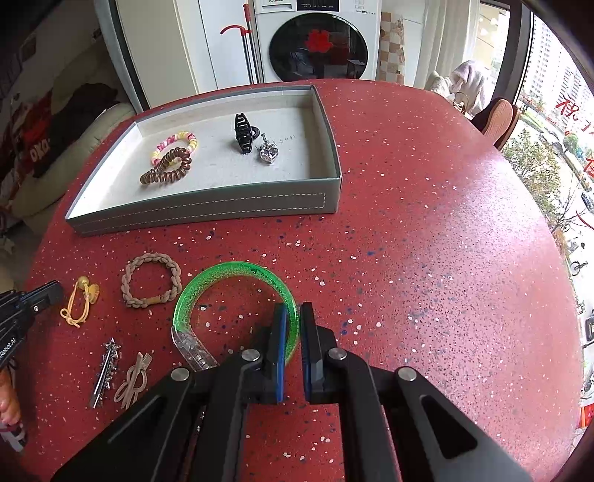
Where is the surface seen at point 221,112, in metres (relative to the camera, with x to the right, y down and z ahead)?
(-0.102, -0.206, 0.276)

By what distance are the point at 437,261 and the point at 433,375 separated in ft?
0.28

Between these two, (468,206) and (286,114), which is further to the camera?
(286,114)

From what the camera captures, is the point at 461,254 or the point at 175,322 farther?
the point at 461,254

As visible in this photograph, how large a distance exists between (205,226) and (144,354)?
11.2cm

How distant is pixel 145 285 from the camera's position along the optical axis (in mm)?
153

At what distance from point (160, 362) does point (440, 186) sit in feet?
0.94

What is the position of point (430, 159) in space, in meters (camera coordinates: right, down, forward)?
(0.160, -0.107, 0.209)

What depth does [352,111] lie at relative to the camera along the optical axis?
10.60 inches

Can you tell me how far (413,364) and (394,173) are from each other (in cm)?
17.0

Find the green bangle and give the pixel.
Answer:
[238, 271]

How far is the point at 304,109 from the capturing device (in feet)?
0.88

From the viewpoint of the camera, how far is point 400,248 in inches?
6.15

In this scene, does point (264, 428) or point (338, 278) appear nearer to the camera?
point (264, 428)

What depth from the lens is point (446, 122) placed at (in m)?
0.26

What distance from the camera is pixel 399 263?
0.493ft

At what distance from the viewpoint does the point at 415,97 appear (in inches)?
12.36

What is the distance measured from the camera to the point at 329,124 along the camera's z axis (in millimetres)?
183
